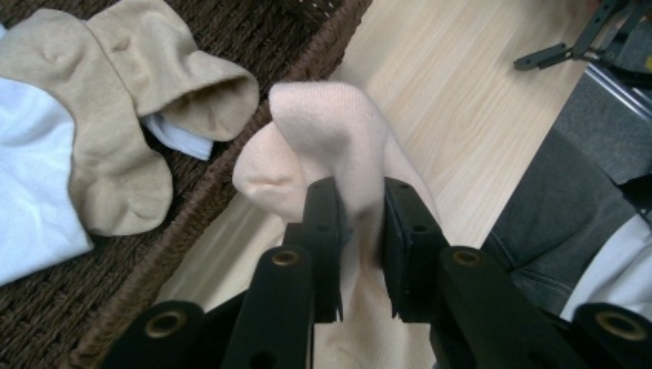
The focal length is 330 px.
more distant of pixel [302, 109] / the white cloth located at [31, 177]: The white cloth located at [31, 177]
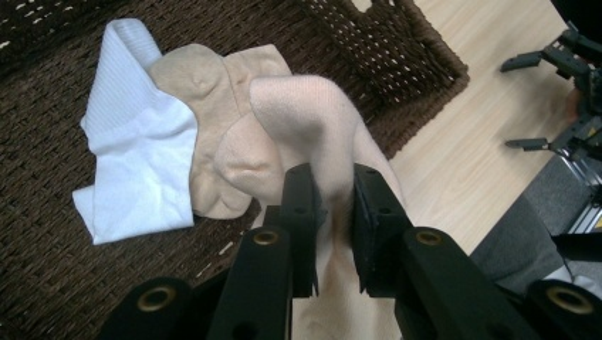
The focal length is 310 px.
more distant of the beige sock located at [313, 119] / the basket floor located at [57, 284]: The basket floor
